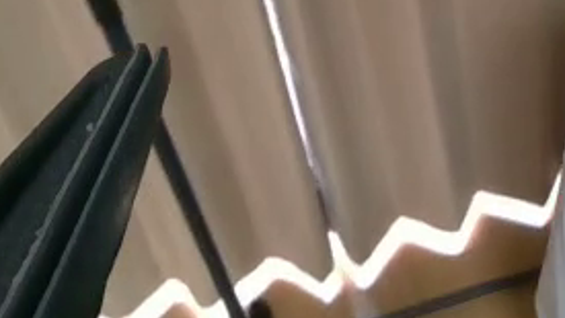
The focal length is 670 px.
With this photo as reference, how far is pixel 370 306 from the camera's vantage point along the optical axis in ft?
4.264

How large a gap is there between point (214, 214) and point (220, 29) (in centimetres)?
38.4

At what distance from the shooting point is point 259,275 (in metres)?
1.377

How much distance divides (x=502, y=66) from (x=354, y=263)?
49.8cm

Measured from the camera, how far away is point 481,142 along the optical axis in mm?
1252

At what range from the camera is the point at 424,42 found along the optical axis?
41.63 inches

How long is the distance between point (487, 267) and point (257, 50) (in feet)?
2.126

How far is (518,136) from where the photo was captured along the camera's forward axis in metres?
1.222

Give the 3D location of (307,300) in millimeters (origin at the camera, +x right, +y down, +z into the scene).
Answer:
(55, 275, 1341)

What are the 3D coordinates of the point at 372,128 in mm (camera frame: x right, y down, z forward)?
(163, -55, 1174)

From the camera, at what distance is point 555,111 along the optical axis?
118.2 cm

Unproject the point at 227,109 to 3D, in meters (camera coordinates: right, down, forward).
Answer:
(-0.084, -0.080, 1.084)

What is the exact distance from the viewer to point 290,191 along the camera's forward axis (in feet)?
3.930

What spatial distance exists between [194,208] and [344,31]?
1.201ft

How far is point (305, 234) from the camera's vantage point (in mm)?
1277

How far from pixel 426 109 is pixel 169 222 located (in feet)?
1.617

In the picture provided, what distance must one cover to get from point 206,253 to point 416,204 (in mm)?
564

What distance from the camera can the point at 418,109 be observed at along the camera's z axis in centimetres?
115.3
